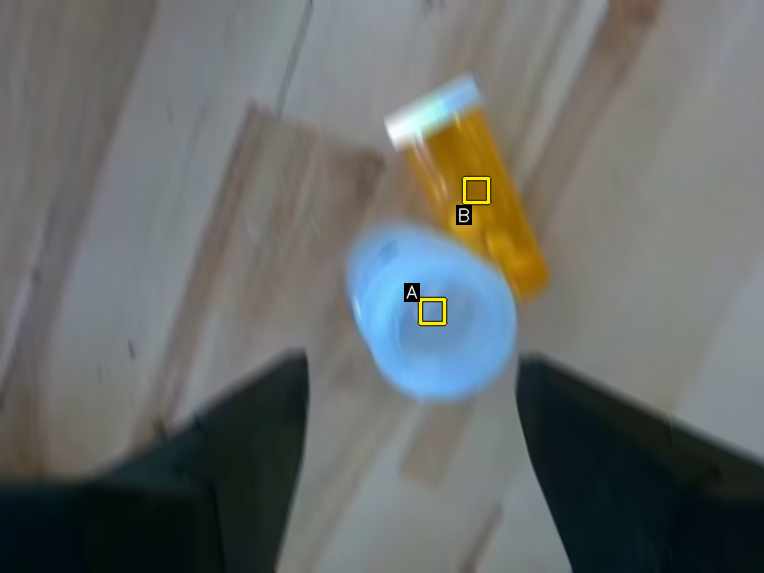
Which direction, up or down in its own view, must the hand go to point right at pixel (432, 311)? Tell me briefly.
Up, in the image.
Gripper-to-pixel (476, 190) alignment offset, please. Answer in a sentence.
Adjust 1.8 centimetres right and 3.2 centimetres up.
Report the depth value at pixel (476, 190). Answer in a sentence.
I'd estimate 14.5 centimetres.
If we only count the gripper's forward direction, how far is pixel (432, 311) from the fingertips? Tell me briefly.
Close to 0.5 centimetres.
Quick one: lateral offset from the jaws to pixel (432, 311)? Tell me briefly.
Just about 0.2 centimetres right.
